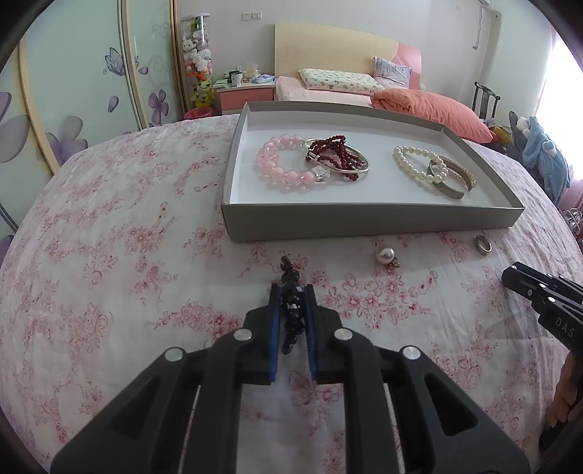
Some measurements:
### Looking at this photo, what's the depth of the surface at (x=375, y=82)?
143.1 centimeters, roughly.

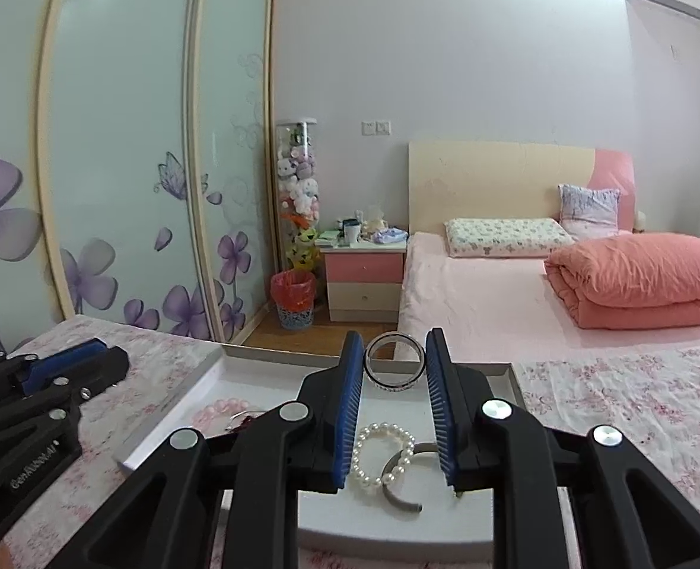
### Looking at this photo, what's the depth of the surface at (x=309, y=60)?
199.4 centimeters, roughly.

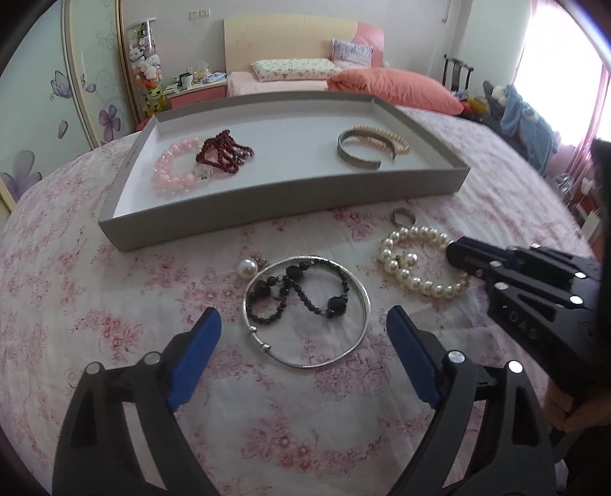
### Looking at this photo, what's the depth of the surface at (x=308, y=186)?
14.8 centimeters, roughly.

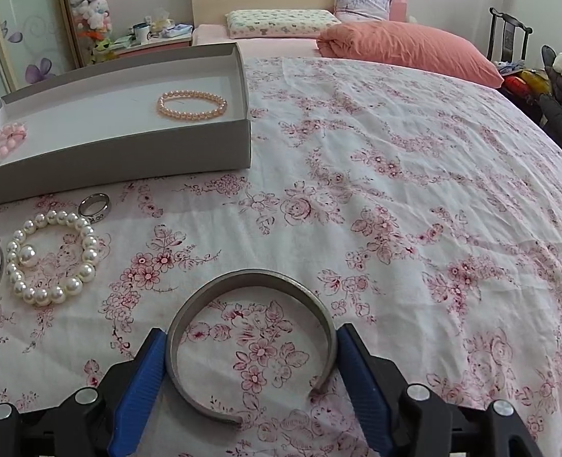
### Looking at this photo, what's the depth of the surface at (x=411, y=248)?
15.8 centimeters, roughly.

